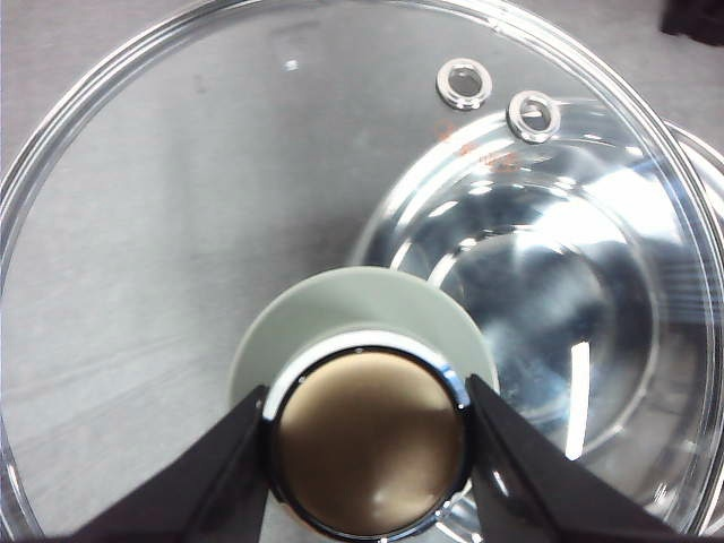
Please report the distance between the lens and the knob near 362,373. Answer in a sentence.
The camera is separated from the knob near 362,373 by 10.4 cm.
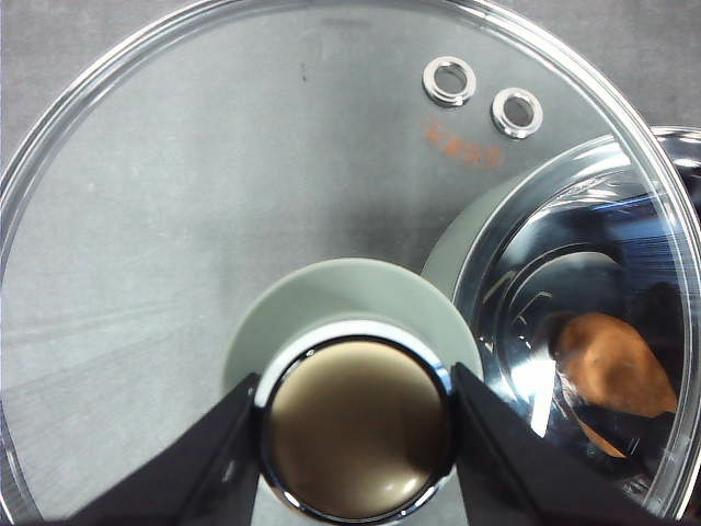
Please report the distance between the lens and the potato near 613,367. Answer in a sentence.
The camera is separated from the potato near 613,367 by 31.8 cm.
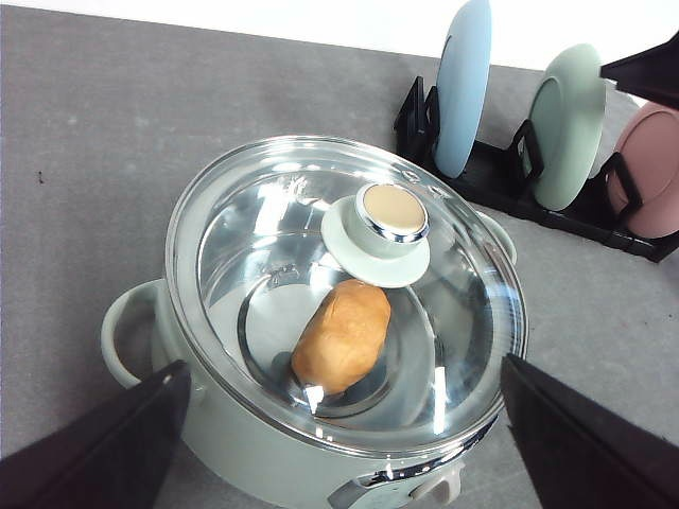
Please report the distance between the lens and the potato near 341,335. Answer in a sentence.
The camera is separated from the potato near 341,335 by 32.4 cm.
